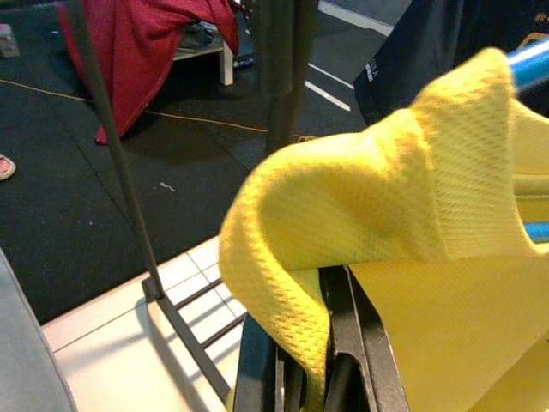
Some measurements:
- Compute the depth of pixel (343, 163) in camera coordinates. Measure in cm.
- 6.1 cm.
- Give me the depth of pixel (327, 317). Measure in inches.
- 2.7 in.
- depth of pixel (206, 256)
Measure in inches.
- 38.8 in.
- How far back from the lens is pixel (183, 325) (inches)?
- 30.2 in.
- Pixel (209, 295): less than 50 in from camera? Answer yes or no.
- Yes.
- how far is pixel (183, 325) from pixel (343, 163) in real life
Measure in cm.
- 78.4 cm.
